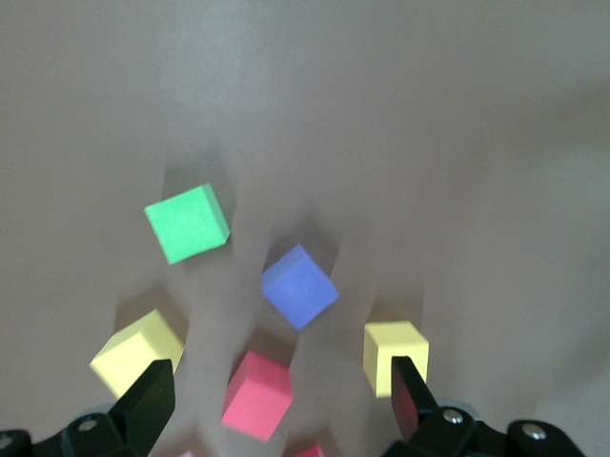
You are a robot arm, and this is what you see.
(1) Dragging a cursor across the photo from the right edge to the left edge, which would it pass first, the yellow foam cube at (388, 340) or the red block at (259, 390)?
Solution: The yellow foam cube.
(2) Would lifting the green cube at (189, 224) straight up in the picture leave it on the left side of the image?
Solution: Yes.
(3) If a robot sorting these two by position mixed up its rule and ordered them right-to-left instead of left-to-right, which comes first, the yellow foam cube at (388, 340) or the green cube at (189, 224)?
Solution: The yellow foam cube.
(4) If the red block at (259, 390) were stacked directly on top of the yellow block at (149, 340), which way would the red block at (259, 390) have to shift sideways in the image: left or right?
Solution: Left.
